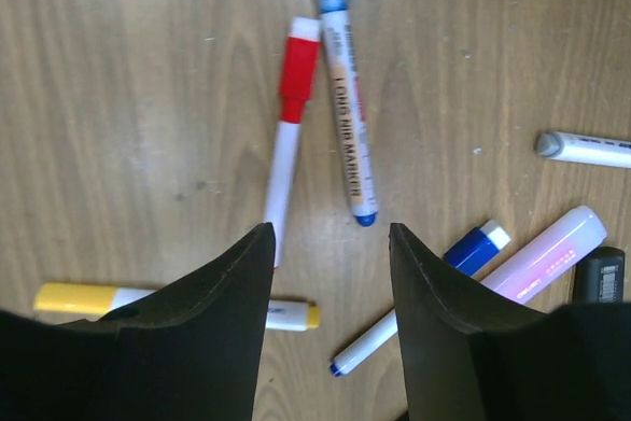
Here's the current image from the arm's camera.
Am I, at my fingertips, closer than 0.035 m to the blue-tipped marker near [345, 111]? No.
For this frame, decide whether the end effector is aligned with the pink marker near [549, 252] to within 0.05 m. No.
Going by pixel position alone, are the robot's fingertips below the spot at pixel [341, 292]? No.
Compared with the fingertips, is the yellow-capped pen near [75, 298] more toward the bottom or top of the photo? Bottom.
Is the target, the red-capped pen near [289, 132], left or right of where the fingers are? Left.
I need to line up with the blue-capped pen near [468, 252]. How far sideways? Right by 6.5 cm.
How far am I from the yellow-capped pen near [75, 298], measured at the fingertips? Approx. 12.2 cm.
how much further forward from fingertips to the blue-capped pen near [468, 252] Approx. 2.3 cm.
